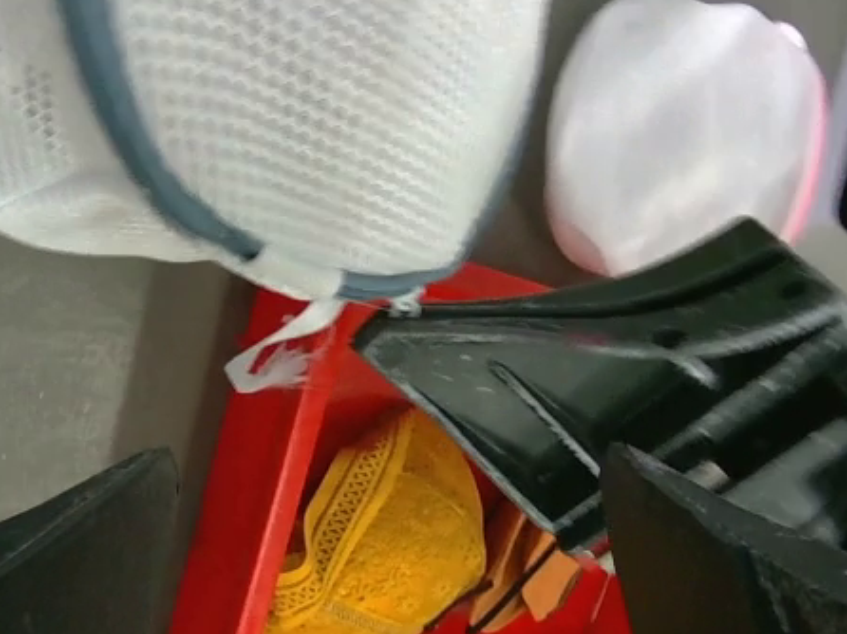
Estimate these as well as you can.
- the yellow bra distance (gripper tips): 22.2 centimeters
